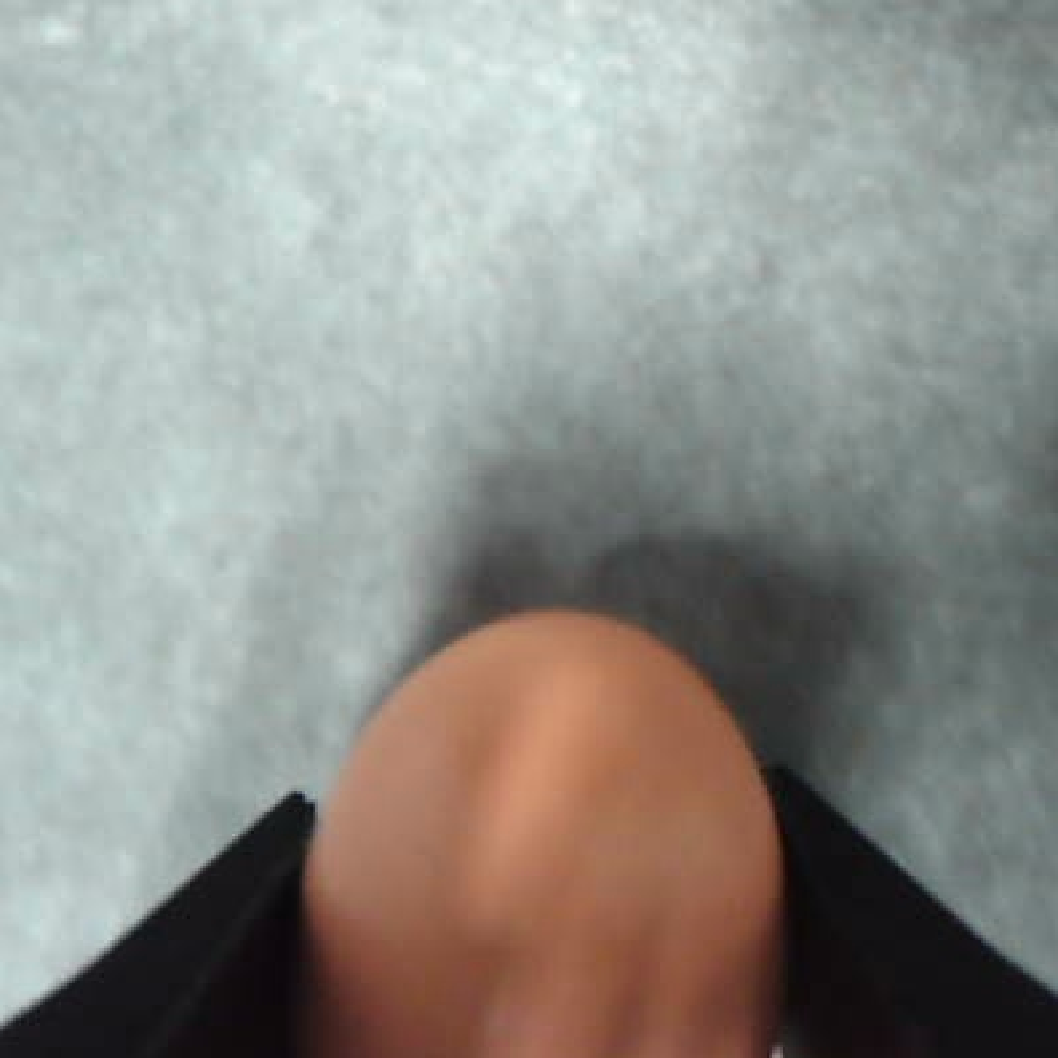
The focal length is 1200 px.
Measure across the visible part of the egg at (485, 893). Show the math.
Real size ≈ 3.8 cm
Opposite edges: (303, 893), (781, 893)
Size in pixels = 781 − 303 = 478 px
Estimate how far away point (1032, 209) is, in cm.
11.9
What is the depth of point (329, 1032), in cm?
9.1
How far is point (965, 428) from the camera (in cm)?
12.0
